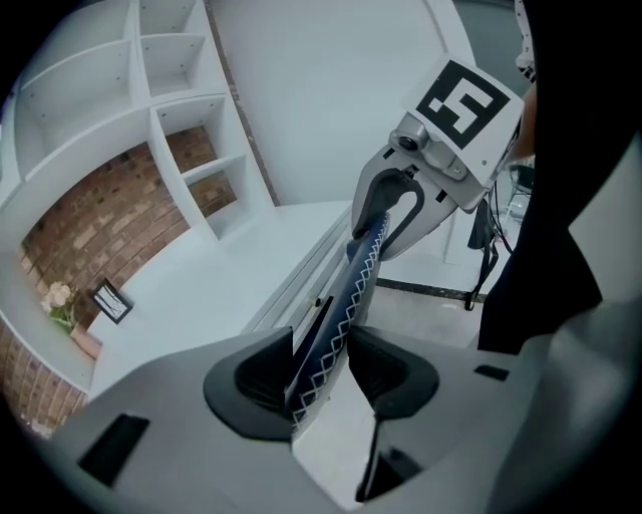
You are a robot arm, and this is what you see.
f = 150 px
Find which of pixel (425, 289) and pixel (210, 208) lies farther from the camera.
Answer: Pixel (425, 289)
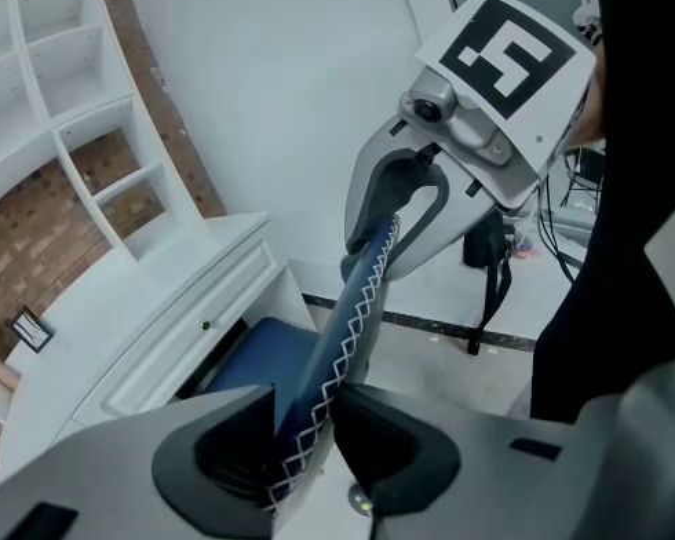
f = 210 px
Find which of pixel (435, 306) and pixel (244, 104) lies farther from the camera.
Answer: Pixel (435, 306)
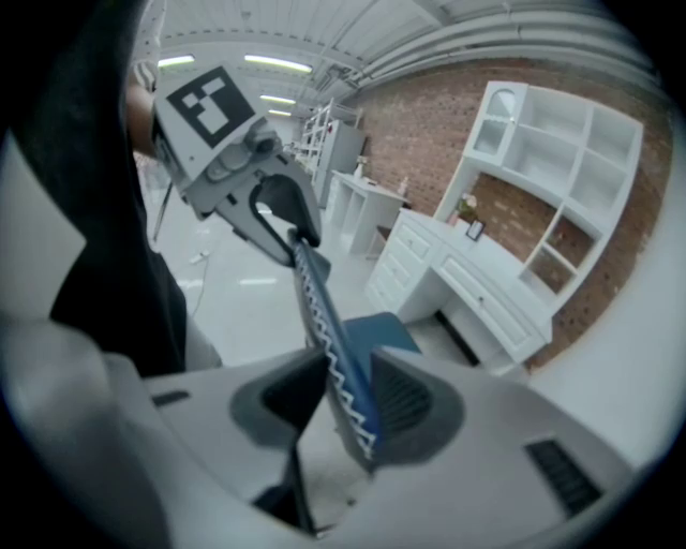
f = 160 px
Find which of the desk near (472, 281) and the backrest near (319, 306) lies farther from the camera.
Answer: The desk
